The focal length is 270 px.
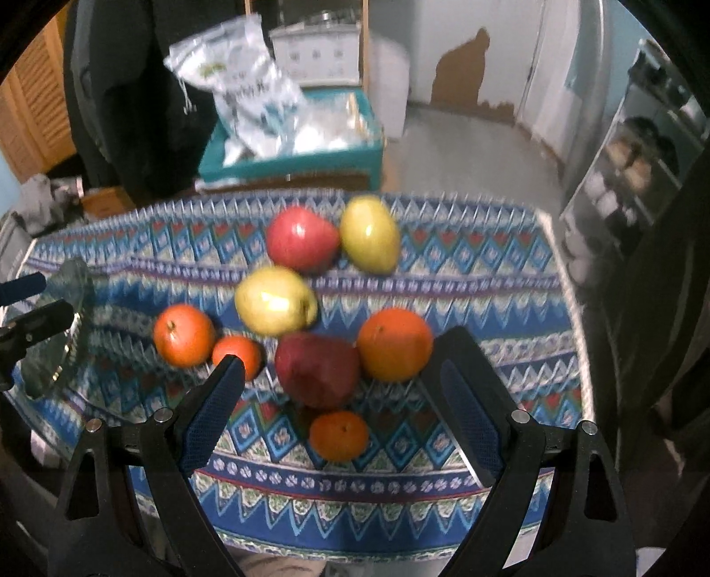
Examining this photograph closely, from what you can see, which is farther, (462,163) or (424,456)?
(462,163)

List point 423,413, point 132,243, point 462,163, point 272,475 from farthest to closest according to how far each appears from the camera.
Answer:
1. point 462,163
2. point 132,243
3. point 423,413
4. point 272,475

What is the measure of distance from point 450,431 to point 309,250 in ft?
0.71

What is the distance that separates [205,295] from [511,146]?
152.3 centimetres

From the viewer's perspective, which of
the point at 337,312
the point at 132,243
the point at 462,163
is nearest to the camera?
the point at 337,312

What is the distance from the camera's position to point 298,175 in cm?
47.1

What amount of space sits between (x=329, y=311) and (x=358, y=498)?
0.617 ft

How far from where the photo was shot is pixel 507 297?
0.27 m

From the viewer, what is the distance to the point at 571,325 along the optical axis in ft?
0.75

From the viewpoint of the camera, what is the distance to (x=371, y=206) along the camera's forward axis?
0.27 meters

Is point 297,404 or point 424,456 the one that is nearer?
point 424,456

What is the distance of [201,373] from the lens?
0.819ft

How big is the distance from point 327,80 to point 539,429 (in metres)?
0.76

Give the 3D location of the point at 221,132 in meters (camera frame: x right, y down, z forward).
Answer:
(-0.281, -0.355, 0.513)

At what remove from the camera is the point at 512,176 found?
96.8cm

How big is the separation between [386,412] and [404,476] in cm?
6.4

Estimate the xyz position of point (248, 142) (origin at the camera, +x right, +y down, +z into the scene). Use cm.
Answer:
(-19.0, -29.2, 47.3)

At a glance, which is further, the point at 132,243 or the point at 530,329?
the point at 132,243

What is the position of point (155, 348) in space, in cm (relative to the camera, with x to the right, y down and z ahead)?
(-21.5, 7.0, 25.4)

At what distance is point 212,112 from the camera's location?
488 millimetres

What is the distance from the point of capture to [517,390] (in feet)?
0.72

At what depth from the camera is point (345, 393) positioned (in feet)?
0.66

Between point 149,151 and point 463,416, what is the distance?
769 mm
